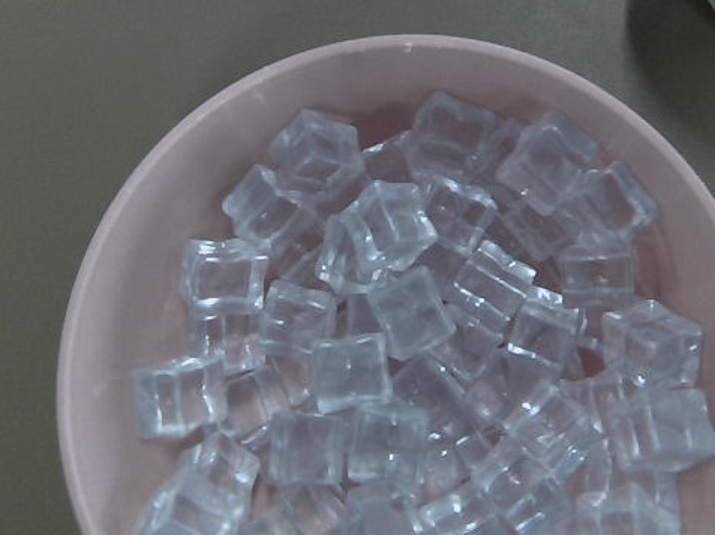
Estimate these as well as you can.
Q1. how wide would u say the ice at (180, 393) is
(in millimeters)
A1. 27 mm

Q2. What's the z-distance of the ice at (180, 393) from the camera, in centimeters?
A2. 22.7 cm

